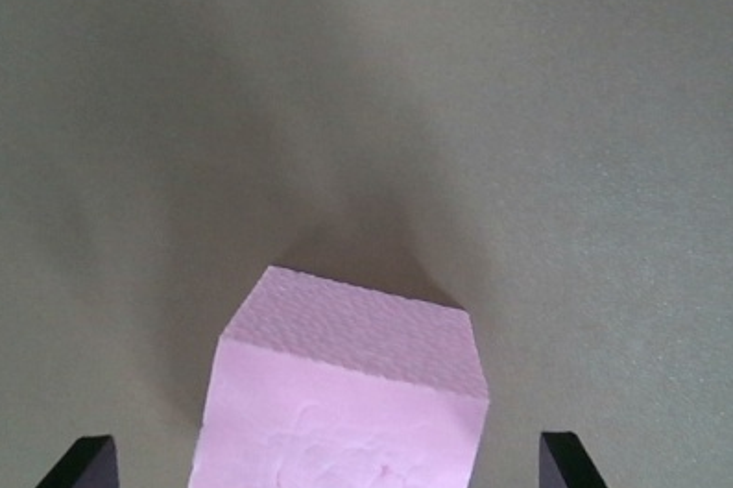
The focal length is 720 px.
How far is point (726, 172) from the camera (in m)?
0.203
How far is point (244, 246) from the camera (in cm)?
21.0
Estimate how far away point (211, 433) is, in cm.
15.2
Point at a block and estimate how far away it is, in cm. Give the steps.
Pixel: (344, 414)
Opposite edges: (203, 425), (466, 485)
Apparent size = √((466 − 203)² + (485 − 425)²) = 270 px
Physical size ≈ 5.7 cm
Distance = focal length × physical size / apparent size = 720 × 5.7 / 270 = 15.2 cm
